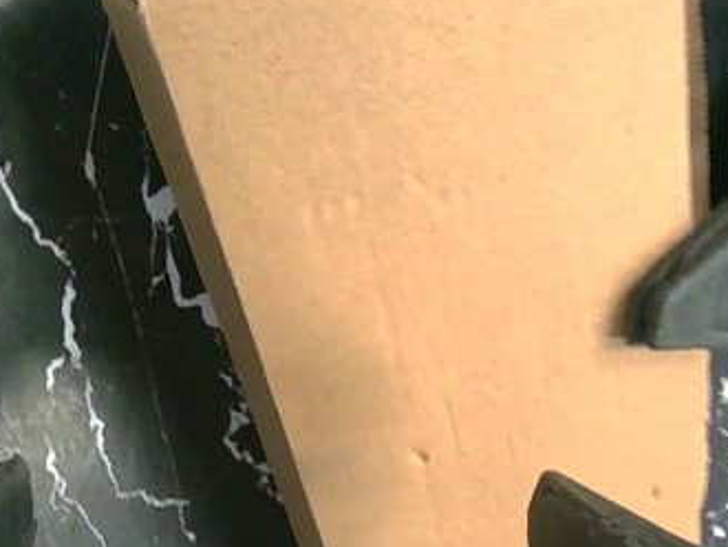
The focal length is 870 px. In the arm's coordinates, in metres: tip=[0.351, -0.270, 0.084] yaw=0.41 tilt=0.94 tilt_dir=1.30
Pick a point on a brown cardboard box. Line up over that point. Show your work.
Brown cardboard box: at (418, 80)
Where the gripper would land: (92, 422)
Error right in the image ≈ 0.020 m
Error up in the image ≈ 0.069 m
Image right, in the arm's axes = (cos(yaw), sin(yaw)) = (cos(0.41), sin(0.41)) = (0.917, 0.399)
Image up, in the arm's axes = (-sin(yaw), cos(yaw)) = (-0.399, 0.917)
Move = error right × image right + error up × image up = 0.020 × (0.917, 0.399) + 0.069 × (-0.399, 0.917) = (-0.009, 0.071) m
Goal = tip + move = (0.351, -0.270) + (-0.009, 0.071) = (0.342, -0.199) m
Length of the move = √((-0.009)² + 0.071²) = 0.072 m
Lined up already (within 0.02 m)? 0.072 ≥ 0.02, so no
